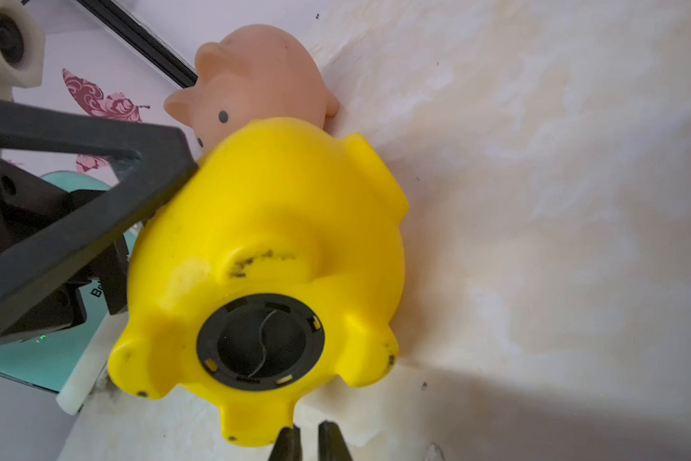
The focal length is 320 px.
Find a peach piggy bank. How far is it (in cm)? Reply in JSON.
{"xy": [257, 71], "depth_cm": 22.1}
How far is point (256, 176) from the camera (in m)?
0.096
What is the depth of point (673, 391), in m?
0.080
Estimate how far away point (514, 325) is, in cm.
11.2
